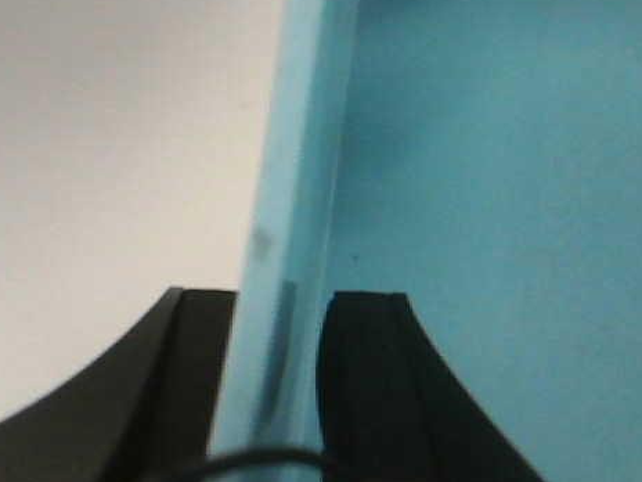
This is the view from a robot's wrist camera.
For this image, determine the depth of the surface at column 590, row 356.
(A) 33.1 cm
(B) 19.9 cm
(B)

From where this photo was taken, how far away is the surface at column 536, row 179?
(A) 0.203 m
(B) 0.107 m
(A)

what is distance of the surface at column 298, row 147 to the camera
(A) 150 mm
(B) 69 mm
(A)

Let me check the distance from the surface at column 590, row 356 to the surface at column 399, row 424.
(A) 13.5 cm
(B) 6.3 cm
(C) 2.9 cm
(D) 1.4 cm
(A)

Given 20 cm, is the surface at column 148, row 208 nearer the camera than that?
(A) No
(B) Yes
(A)

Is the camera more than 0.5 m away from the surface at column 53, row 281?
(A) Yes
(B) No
(B)

